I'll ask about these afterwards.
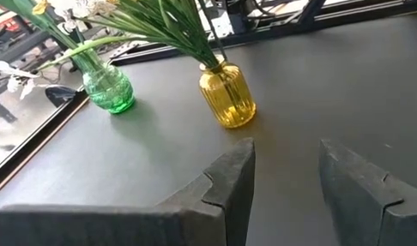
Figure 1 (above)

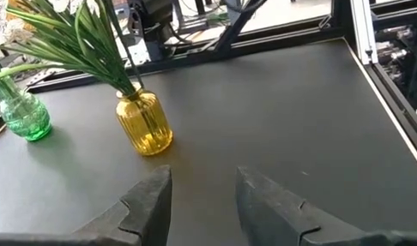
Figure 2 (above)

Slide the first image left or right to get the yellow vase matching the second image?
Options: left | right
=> left
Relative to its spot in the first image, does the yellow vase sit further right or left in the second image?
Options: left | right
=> left
